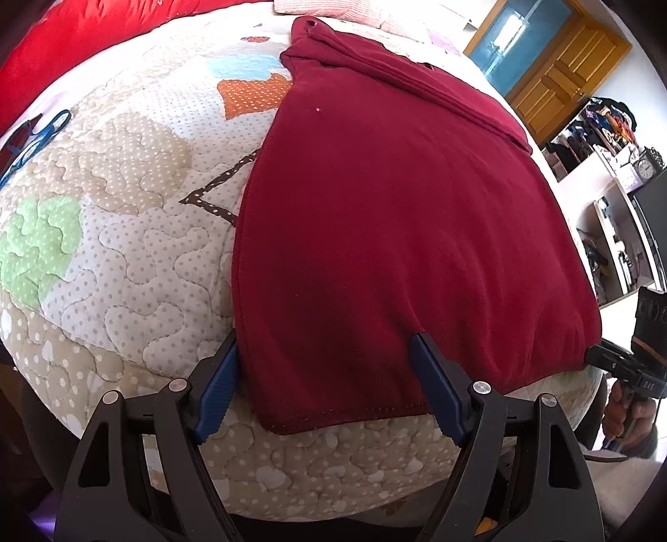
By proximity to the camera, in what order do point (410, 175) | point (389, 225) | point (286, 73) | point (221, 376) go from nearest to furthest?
point (221, 376) < point (389, 225) < point (410, 175) < point (286, 73)

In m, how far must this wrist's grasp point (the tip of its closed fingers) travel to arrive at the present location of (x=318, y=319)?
0.021

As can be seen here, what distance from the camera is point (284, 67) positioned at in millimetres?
219

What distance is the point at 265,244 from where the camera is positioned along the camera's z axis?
121 mm

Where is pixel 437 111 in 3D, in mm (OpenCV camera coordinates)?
(130, -195, 245)

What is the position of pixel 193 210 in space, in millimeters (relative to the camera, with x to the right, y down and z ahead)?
(-77, -36, 128)

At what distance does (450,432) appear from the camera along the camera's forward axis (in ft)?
0.212

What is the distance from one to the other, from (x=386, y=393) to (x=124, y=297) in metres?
0.137

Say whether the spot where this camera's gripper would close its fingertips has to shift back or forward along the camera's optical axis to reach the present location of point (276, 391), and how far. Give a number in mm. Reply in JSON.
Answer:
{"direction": "back", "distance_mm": 32}

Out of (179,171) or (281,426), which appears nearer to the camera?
(281,426)

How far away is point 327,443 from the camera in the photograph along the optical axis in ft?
0.367

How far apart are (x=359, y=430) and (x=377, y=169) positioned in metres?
0.162

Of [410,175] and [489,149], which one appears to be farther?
[489,149]

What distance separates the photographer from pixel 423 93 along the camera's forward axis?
0.807 feet

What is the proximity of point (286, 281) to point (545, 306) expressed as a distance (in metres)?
0.225

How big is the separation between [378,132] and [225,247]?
14.7 cm

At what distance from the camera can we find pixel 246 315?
0.107 m

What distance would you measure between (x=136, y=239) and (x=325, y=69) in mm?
244

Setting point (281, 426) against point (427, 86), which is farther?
point (427, 86)

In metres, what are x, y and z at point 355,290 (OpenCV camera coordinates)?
(0.013, 0.009, 0.125)

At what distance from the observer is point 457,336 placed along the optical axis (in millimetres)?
136

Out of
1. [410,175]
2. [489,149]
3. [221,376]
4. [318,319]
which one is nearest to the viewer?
[221,376]

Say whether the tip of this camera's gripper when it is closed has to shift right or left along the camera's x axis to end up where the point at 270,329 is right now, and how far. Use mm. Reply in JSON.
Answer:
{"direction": "left", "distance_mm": 25}

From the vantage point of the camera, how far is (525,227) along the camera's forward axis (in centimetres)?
20.4

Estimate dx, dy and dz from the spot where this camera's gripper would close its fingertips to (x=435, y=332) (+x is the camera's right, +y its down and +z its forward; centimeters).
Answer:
(5.9, -0.2, 0.2)

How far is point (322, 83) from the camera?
0.625 ft

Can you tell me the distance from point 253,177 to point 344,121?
0.304ft
